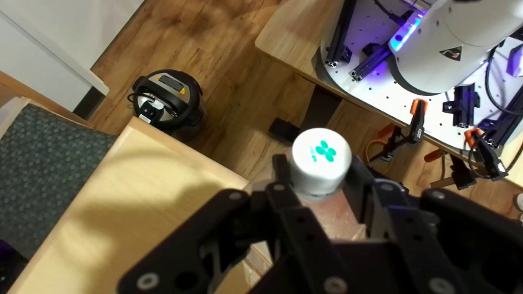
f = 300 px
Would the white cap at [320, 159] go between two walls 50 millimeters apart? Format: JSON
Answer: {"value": true}
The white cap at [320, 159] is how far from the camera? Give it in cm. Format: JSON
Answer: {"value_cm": 15.0}
